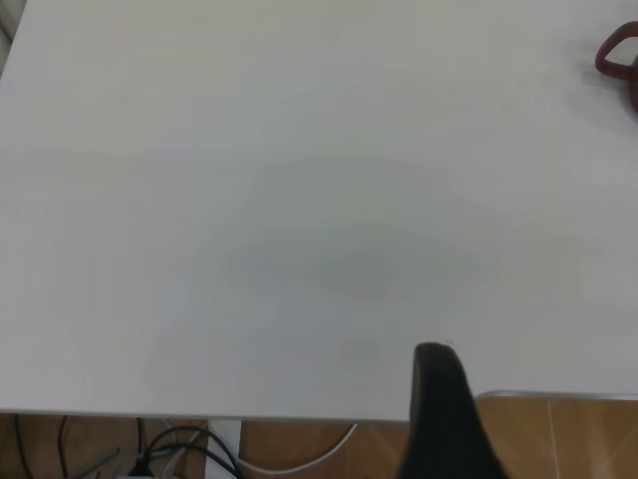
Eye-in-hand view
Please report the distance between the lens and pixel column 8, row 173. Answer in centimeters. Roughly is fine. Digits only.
56
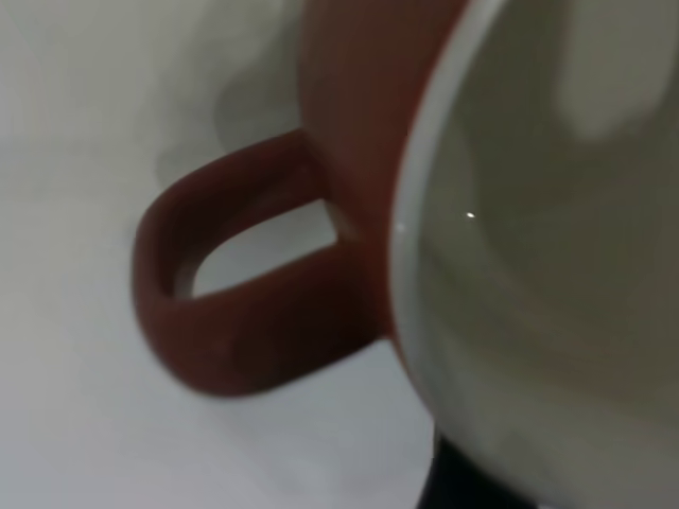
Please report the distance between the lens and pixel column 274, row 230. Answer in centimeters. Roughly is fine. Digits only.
17
